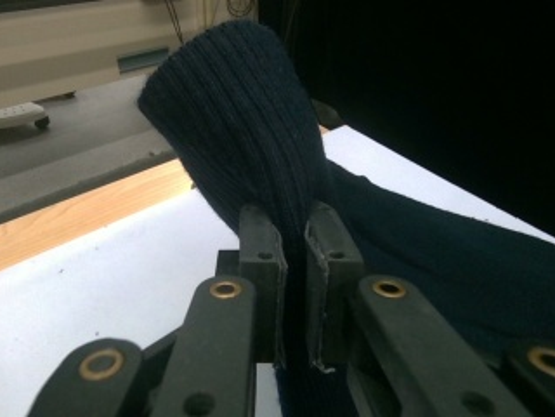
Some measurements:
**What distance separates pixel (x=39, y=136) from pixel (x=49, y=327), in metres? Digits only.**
1.61

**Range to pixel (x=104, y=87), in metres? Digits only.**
2.00

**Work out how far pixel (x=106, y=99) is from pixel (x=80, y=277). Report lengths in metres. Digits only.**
1.83

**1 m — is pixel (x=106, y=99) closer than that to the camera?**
no

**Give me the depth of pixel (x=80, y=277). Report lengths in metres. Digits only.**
0.34

